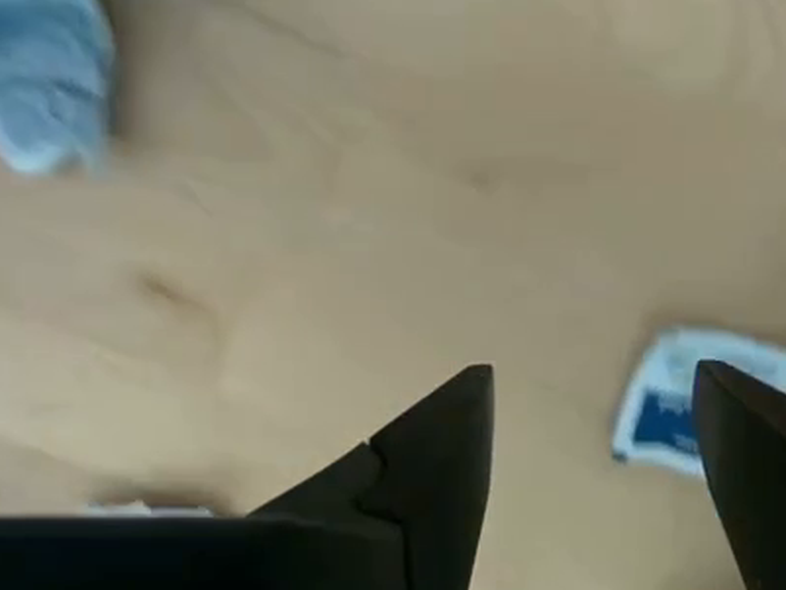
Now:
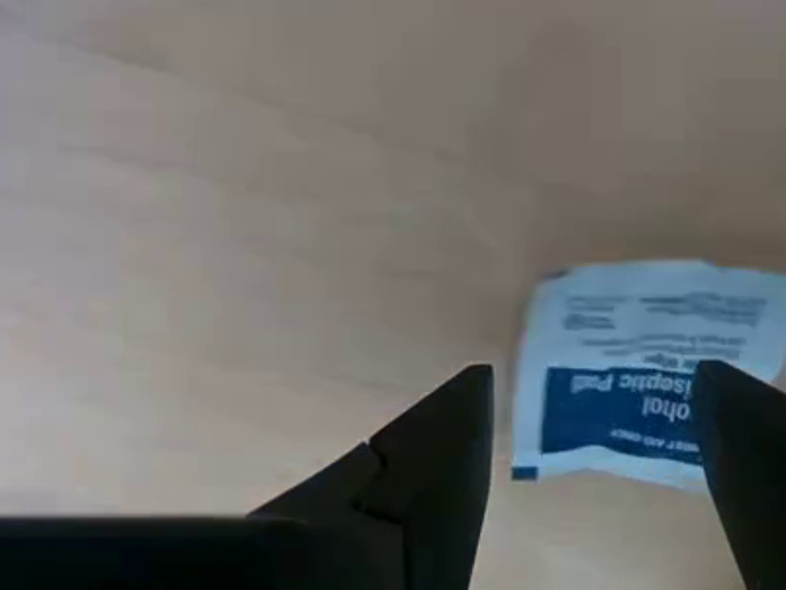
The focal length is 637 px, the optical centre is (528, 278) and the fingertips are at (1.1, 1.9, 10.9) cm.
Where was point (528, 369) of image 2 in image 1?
[634, 394]
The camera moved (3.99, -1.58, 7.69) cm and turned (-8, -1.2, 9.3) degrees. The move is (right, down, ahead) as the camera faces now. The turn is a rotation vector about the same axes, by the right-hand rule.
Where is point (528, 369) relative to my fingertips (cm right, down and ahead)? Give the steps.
In image 1: (634, 394)
Lens distortion: small
Without the rotation = (634, 394) rotated by (8, 1.2, -9.3) degrees = (656, 285)
Disparity in x = 656 - 528 = 128 px
Pixels from centre = 656 - 528 = 128 px
Depth = (focal length × move right - pixels from centre × move ahead) / disparity = (637 × 3.99 - 128 × 7.69) / 128 = (2541.63 - 984.32) / 128 = 1557.31 / 128 = 12.2 cm
Right of the camera = (x - centre x) × depth / focal length = (528 - 528) × 12.2 / 637 = 0.0 cm
Down from the camera = (y - centre y) × depth / focal length = (369 - 278) × 12.2 / 637 = 1.7 cm
From the fingertips = (right, down, depth) - fingertips = (0.0, 1.7, 12.2) - (1.1, 1.9, 10.9) = (-1.1, -0.2, 1.3) cm
Between the fingers? maybe
